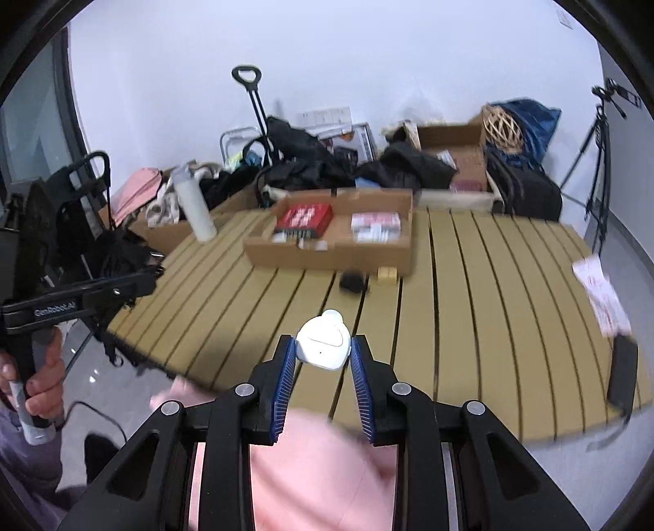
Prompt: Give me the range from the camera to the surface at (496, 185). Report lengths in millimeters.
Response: 586

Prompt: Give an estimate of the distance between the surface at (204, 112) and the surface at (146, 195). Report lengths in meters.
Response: 0.586

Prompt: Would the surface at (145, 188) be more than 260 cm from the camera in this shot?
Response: nope

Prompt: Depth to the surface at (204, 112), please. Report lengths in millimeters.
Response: 1060

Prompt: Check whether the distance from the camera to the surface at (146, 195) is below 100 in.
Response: yep

